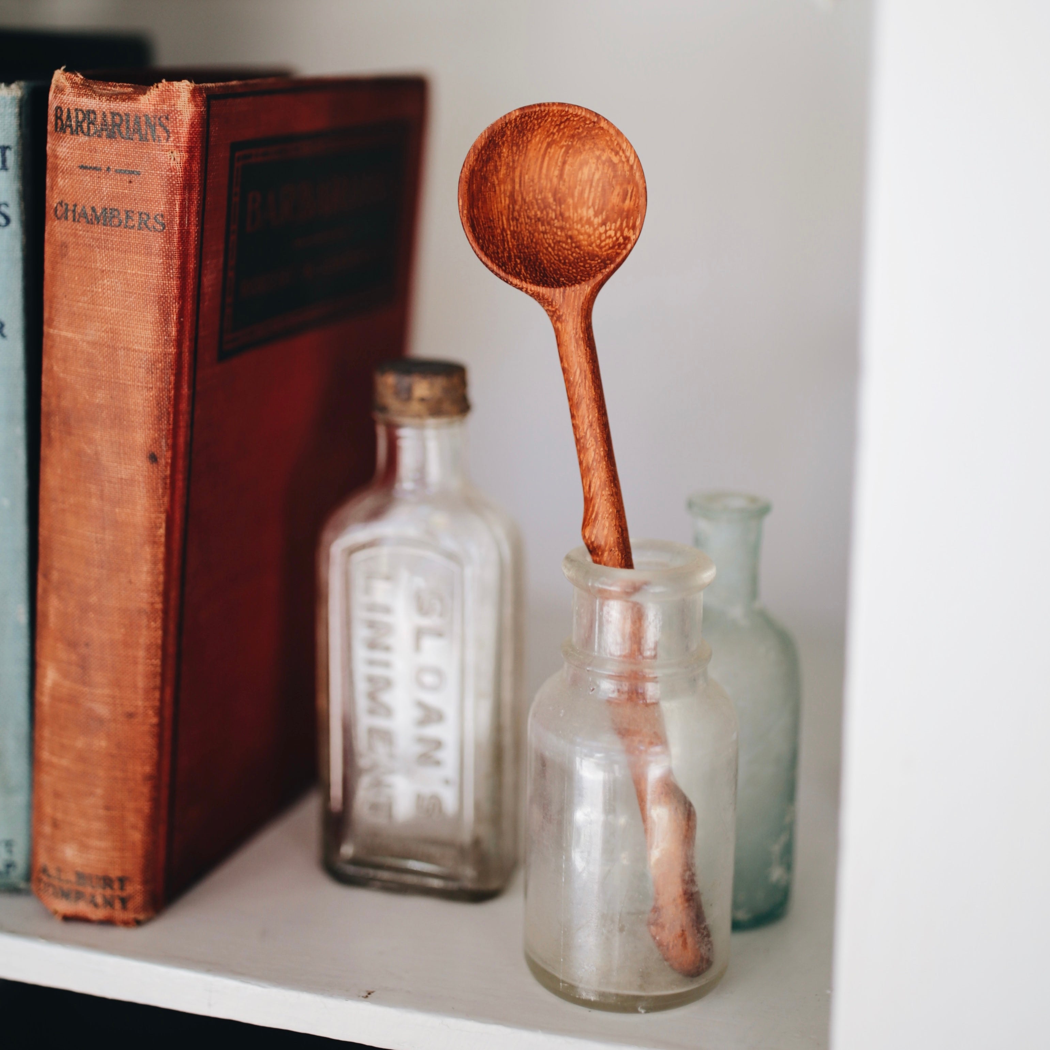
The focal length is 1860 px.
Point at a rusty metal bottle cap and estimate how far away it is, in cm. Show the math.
Location: (420, 389)
Edges: (375, 389), (465, 389)
Apparent span = 465 - 375 = 90 px
True span ≈ 2.2 cm
Depth = focal length · true span / apparent span = 1860 · 2.2 / 90 = 45.5 cm
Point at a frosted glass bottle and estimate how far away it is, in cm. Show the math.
Location: (419, 656)
Edges: (419, 362), (423, 887)
Apparent span = √((423 - 419)² + (887 - 362)²) = 525 px
True span ≈ 13.1 cm
Depth = focal length · true span / apparent span = 1860 · 13.1 / 525 = 46.4 cm
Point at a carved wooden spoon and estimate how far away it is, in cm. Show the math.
Location: (566, 259)
Edges: (535, 108), (692, 971)
Apparent span = √((692 - 535)² + (971 - 108)²) = 877 px
True span ≈ 18.7 cm
Depth = focal length · true span / apparent span = 1860 · 18.7 / 877 = 39.7 cm
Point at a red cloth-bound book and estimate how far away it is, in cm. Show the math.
Location: (196, 449)
Edges: (127, 922), (259, 84)
Apparent span = √((259 - 127)² + (922 - 84)²) = 848 px
True span ≈ 19.9 cm
Depth = focal length · true span / apparent span = 1860 · 19.9 / 848 = 43.6 cm
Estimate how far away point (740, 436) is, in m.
0.56
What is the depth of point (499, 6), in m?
0.55
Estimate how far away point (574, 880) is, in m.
0.41
